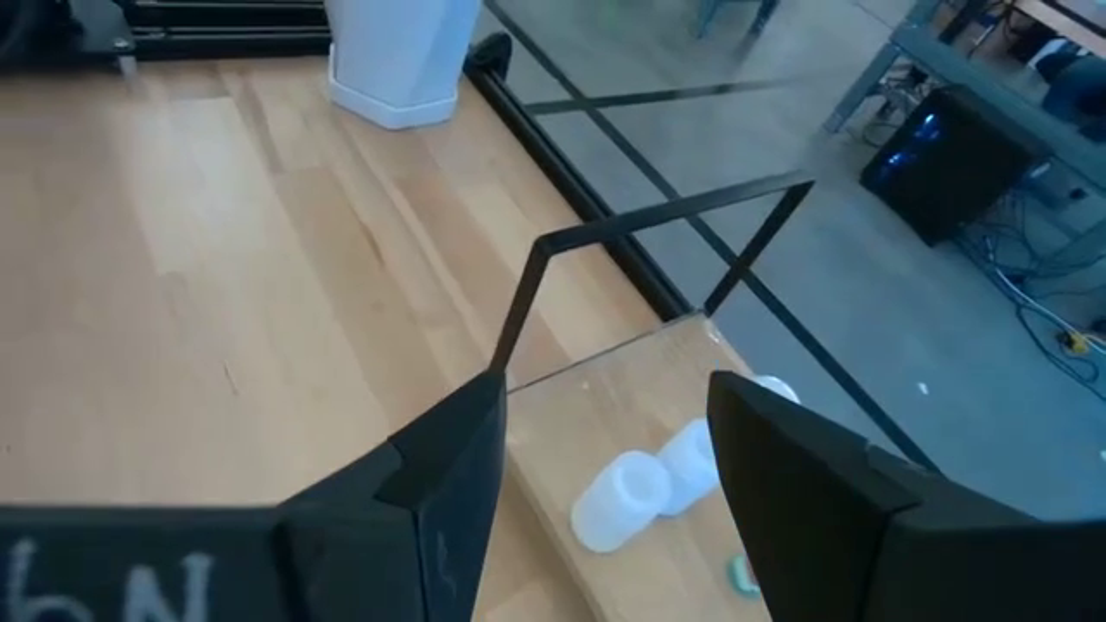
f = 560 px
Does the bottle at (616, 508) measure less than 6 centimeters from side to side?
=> yes
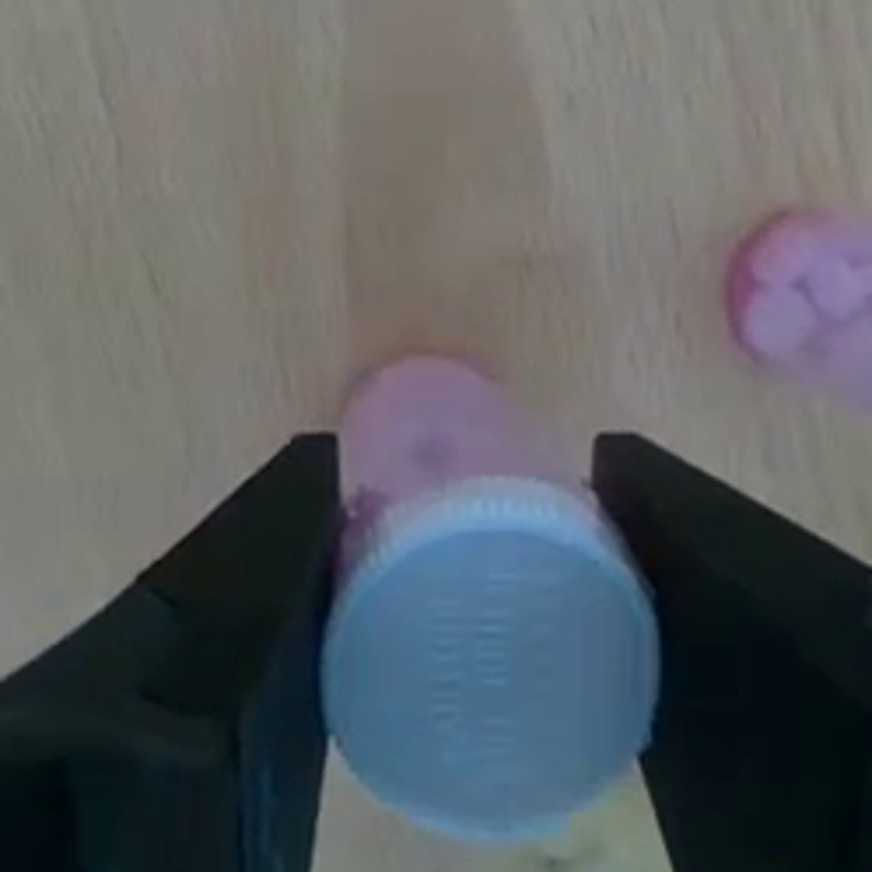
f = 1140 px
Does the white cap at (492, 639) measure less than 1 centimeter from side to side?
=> no
